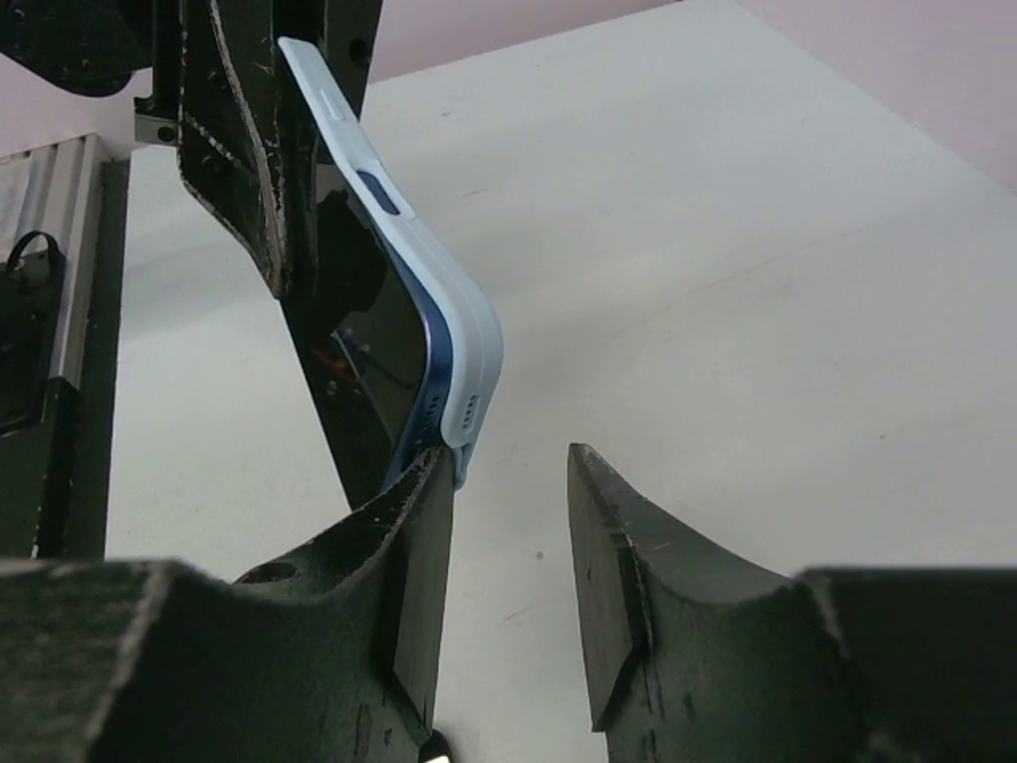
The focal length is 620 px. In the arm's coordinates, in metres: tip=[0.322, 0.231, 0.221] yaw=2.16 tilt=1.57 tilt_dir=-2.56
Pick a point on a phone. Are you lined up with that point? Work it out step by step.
Phone: at (425, 363)
Where the gripper would land, going straight down: (510, 455)
Gap right in the picture ≈ -0.014 m
Gap up in the picture ≈ 0.000 m
Picture right, in the arm's axes = (cos(yaw), sin(yaw)) = (cos(2.16), sin(2.16)) = (-0.556, 0.831)
Picture up, in the arm's axes = (-sin(yaw), cos(yaw)) = (-0.831, -0.556)
Move = gap right × picture right + gap up × picture up = -0.014 × (-0.556, 0.831) + 0.000 × (-0.831, -0.556) = (0.008, -0.012) m
Goal = tip + move = (0.322, 0.231) + (0.008, -0.012) = (0.330, 0.219) m
Length of the move = √(0.008² + (-0.012)²) = 0.014 m
Lined up (within 0.02 m)? 0.014 < 0.02, so yes
